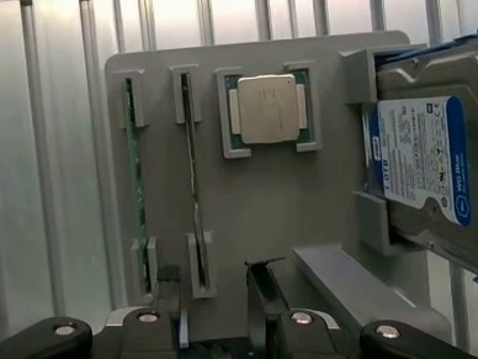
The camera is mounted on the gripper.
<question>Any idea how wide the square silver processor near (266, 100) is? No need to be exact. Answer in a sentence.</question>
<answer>From the image, the width of the square silver processor near (266, 100) is estimated at 4 cm.</answer>
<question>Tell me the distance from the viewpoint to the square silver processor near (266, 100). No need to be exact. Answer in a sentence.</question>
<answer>The square silver processor near (266, 100) sits 31 cm from the camera.</answer>
